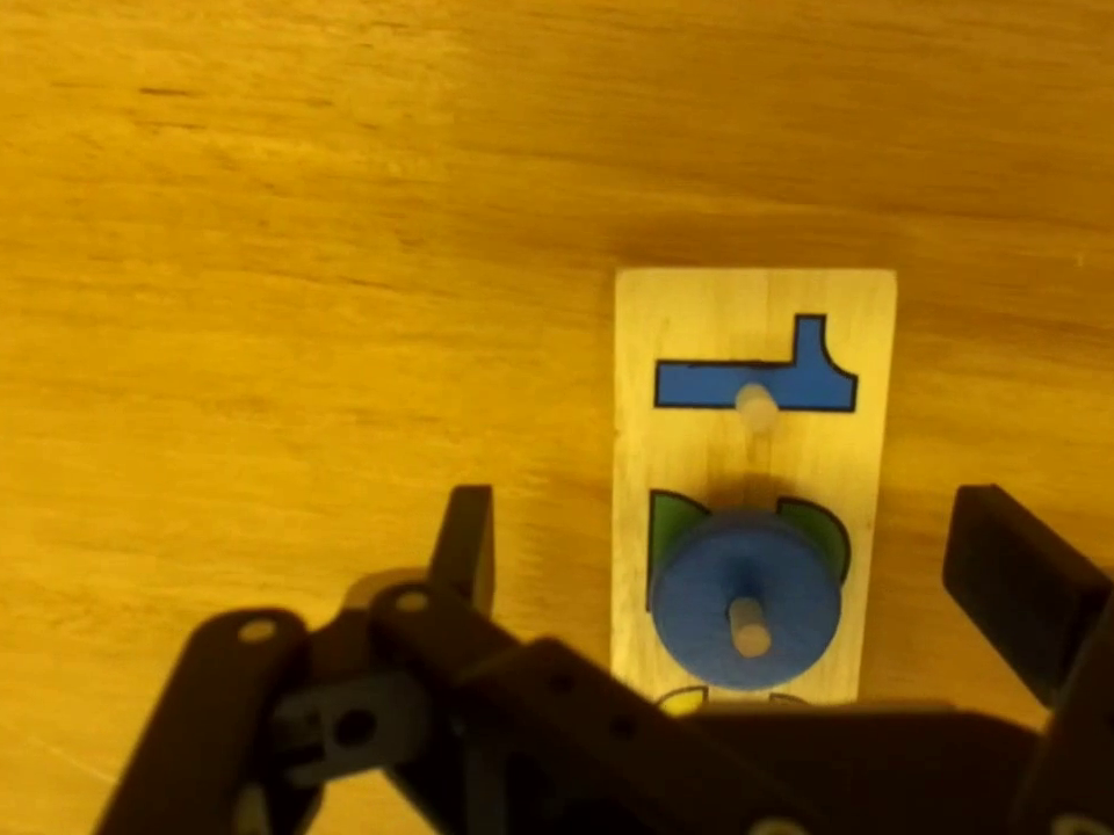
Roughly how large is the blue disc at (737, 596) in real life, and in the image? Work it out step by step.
Real size ~ 3.6 cm
Edges: (671, 552), (822, 653)
Size in pixels = sqrt((822 - 671)**2 + (653 - 552)**2) = 182 px
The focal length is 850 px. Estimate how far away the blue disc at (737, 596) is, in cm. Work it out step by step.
Distance = focal length * real size / size in pixels = 850 * 3.6 / 182 = 16.8 cm
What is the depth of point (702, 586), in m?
0.170
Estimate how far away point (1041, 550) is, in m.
0.132
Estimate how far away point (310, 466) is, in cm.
19.3
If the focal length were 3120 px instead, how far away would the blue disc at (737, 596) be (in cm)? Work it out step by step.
Distance = focal length * real size / size in pixels = 3120 * 3.6 / 182 = 61.7 cm
